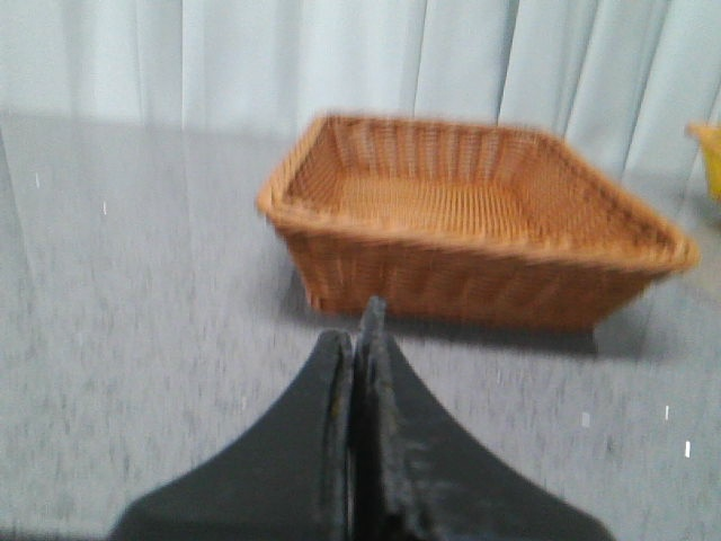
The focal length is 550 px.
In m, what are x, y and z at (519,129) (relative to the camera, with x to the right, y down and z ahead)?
(0.164, -0.121, 0.575)

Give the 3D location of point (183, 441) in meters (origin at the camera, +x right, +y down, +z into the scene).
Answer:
(-0.071, 0.078, 0.223)

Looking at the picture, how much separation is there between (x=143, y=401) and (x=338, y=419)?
0.602ft

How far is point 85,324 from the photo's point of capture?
29.6 centimetres

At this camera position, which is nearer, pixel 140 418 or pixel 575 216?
pixel 140 418

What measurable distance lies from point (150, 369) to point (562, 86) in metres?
0.654

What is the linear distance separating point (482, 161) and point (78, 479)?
47.8 cm

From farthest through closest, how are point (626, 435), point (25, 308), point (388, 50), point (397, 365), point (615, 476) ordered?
point (388, 50)
point (25, 308)
point (626, 435)
point (615, 476)
point (397, 365)

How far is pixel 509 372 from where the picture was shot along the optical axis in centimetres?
28.9

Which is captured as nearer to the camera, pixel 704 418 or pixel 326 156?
pixel 704 418

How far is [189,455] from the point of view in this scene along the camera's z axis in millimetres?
216

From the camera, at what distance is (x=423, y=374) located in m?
0.281

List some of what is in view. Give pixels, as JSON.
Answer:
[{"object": "brown basket", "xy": [473, 231]}]

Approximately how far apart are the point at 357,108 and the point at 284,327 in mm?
504

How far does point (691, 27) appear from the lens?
70.2cm

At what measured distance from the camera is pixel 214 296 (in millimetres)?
335

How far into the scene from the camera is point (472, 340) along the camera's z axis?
12.38 inches

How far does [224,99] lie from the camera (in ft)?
2.435
